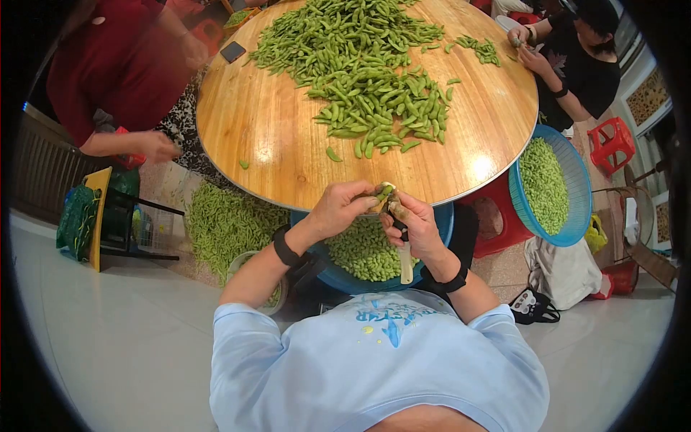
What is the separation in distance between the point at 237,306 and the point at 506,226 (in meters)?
0.86

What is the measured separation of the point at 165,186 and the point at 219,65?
154.3cm

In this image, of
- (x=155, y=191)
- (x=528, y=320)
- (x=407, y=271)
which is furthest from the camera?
(x=155, y=191)

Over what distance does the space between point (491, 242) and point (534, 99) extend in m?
0.58

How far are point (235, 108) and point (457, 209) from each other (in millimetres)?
701

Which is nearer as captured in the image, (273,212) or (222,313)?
(222,313)

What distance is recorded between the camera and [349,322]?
262 mm

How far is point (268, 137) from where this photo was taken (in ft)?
1.55

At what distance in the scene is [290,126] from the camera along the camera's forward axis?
0.47 metres

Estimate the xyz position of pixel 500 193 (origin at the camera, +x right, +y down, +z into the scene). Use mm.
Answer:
(532, -52, 643)

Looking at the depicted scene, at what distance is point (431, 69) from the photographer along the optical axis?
0.45 m

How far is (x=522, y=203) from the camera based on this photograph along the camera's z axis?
487 mm

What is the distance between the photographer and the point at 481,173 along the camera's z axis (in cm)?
38.8

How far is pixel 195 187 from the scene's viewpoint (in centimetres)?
138.3

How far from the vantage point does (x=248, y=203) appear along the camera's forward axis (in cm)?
117.9

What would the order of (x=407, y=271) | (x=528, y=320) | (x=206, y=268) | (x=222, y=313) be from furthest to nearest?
(x=206, y=268)
(x=528, y=320)
(x=407, y=271)
(x=222, y=313)

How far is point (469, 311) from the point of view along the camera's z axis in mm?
329

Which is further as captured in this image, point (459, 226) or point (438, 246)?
point (459, 226)

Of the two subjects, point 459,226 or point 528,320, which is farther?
point 528,320

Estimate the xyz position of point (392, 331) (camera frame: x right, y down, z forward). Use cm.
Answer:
(5.4, 15.0, 23.8)

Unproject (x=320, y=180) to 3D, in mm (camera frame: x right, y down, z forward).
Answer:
(-56, -55, 433)

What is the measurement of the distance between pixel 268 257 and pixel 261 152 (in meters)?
0.26

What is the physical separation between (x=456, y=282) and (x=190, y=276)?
1.63m
